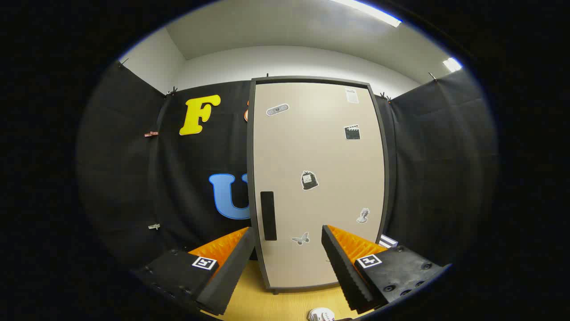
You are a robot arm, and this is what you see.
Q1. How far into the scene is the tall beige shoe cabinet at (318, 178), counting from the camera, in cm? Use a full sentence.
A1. The z-distance from the camera to the tall beige shoe cabinet at (318, 178) is 31.4 cm.

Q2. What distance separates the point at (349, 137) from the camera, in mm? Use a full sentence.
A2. The camera is separated from the point at (349, 137) by 315 mm.

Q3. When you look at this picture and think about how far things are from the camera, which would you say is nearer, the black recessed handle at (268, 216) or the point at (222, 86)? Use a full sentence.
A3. Comparing the black recessed handle at (268, 216) and the point at (222, 86), the smaller distance from the camera belongs to the black recessed handle at (268, 216).

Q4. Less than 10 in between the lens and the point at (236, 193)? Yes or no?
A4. no

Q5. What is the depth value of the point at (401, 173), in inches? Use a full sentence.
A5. Along the camera's viewing axis, the point at (401, 173) is 32.1 in out.

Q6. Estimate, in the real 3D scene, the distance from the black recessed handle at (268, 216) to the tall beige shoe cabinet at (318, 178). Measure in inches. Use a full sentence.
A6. The vector from the black recessed handle at (268, 216) to the tall beige shoe cabinet at (318, 178) has a length of 5.9 in.

